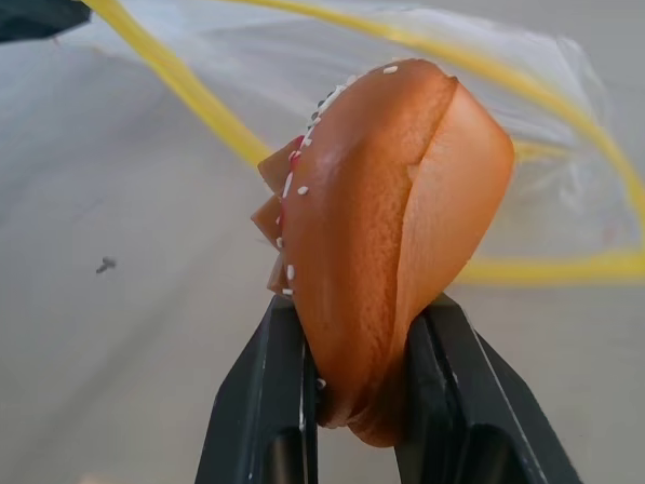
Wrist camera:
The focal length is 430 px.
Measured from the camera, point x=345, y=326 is 6.3 centimeters away.
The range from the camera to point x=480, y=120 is 7.3 centimeters.
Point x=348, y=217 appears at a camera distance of 6.1 centimeters.
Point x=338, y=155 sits 6.5 centimeters from the camera.
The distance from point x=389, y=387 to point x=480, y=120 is 4.6 centimeters.
